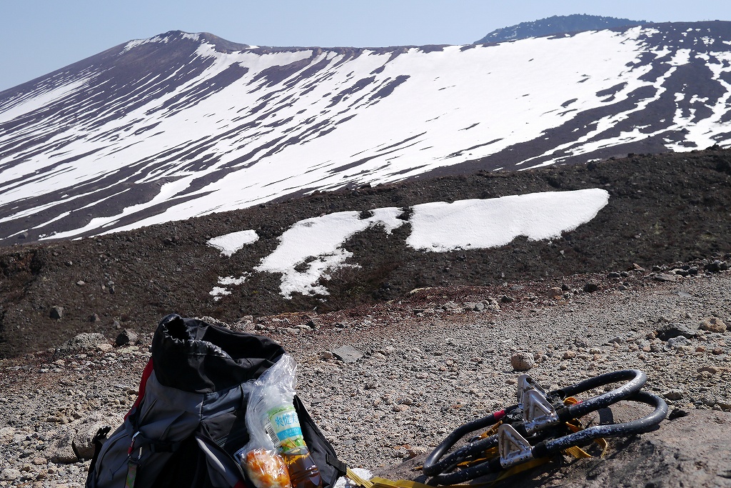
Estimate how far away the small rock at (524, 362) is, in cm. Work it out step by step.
Edges: (510, 361), (534, 361)
True size ≈ 36.0 cm
Apparent size = 534 − 510 = 24 px
Focal length ≈ 540 px
Depth = focal length × true size ÷ apparent size = 540 × 36.0 ÷ 24 = 810.0 cm
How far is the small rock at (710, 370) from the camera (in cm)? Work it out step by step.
Edges: (698, 368), (720, 371)
True size ≈ 26.0 cm
Apparent size = √((720 − 698)² + (371 − 368)²) = 22 px
Depth = focal length × true size ÷ apparent size = 540 × 26.0 ÷ 22 = 638.2 cm
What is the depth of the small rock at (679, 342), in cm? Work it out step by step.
Edges: (666, 345), (689, 340)
True size ≈ 33.1 cm
Apparent size = √((689 − 666)² + (345 − 340)²) = 24 px
Depth = focal length × true size ÷ apparent size = 540 × 33.1 ÷ 24 = 744.8 cm
